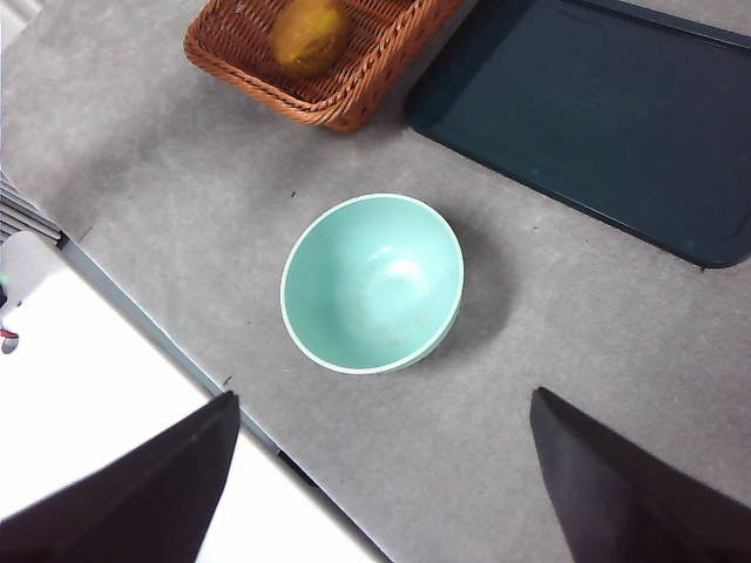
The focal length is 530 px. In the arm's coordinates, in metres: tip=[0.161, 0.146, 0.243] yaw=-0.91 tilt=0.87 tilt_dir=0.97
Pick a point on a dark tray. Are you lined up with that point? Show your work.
Dark tray: at (611, 104)
Where the gripper would land if it went straight down: (509, 483)
Gap right in the picture: about 0.096 m
Gap up in the picture: about 0.249 m
Picture right, in the arm's axes = (cos(yaw), sin(yaw)) = (cos(-0.91), sin(-0.91)) = (0.614, -0.790)
Picture up, in the arm's axes = (-sin(yaw), cos(yaw)) = (0.790, 0.614)
Move = gap right * picture right + gap up * picture up = 0.096 * (0.614, -0.790) + 0.249 * (0.790, 0.614) = (0.256, 0.077) m
Target = tip + move = (0.161, 0.146) + (0.256, 0.077) = (0.417, 0.223) m
Length of the move = sqrt(0.256^2 + 0.077^2) = 0.267 m
Lined up (within 0.02 m)? 0.267 >= 0.02, so no
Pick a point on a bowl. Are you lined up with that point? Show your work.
Bowl: at (373, 272)
Where the gripper would land if it went straight down: (509, 483)
Gap right in the picture: about -0.082 m
Gap up in the picture: about 0.144 m
Picture right, in the arm's axes = (cos(yaw), sin(yaw)) = (cos(-0.91), sin(-0.91)) = (0.614, -0.790)
Picture up, in the arm's axes = (-sin(yaw), cos(yaw)) = (0.790, 0.614)
Move = gap right * picture right + gap up * picture up = -0.082 * (0.614, -0.790) + 0.144 * (0.790, 0.614) = (0.063, 0.153) m
Target = tip + move = (0.161, 0.146) + (0.063, 0.153) = (0.224, 0.299) m
Length of the move = sqrt(0.063^2 + 0.153^2) = 0.165 m
Lined up (within 0.02 m)? 0.165 >= 0.02, so no
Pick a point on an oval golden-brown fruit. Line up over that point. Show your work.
Oval golden-brown fruit: at (309, 35)
Where the gripper would land if it went straight down: (509, 483)
Gap right in the picture: about -0.119 m
Gap up in the picture: about 0.334 m
Picture right, in the arm's axes = (cos(yaw), sin(yaw)) = (cos(-0.91), sin(-0.91)) = (0.614, -0.790)
Picture up, in the arm's axes = (-sin(yaw), cos(yaw)) = (0.790, 0.614)
Move = gap right * picture right + gap up * picture up = -0.119 * (0.614, -0.790) + 0.334 * (0.790, 0.614) = (0.191, 0.299) m
Target = tip + move = (0.161, 0.146) + (0.191, 0.299) = (0.352, 0.445) m
Length of the move = sqrt(0.191^2 + 0.299^2) = 0.355 m
Lined up before the move (within 0.02 m)? 0.355 >= 0.02, so no
